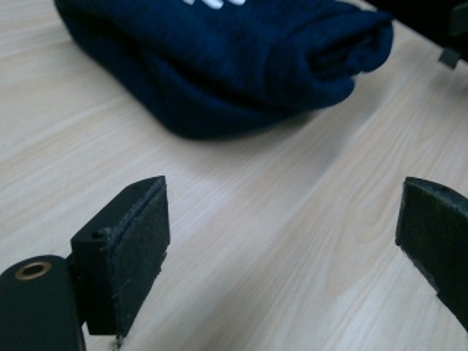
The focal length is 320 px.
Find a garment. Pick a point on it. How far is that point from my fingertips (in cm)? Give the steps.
Where the fingertips would meet: pixel (283, 196), depth ≈ 11.4 cm
Garment: pixel (239, 60), depth ≈ 16.7 cm
Ahead = object depth - fingertip depth = 16.7 - 11.4 = 5.3 cm
Right of the fingertips ≈ -1.9 cm
Down from the fingertips ≈ -6.8 cm
Distance = sqrt(ahead^2 + right^2 + down^2) = sqrt(5.3^2 + (-1.9)^2 + (-6.8)^2) = 8.8 cm
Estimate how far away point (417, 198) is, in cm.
8.5
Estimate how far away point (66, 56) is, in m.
0.197
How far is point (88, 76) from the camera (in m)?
0.191
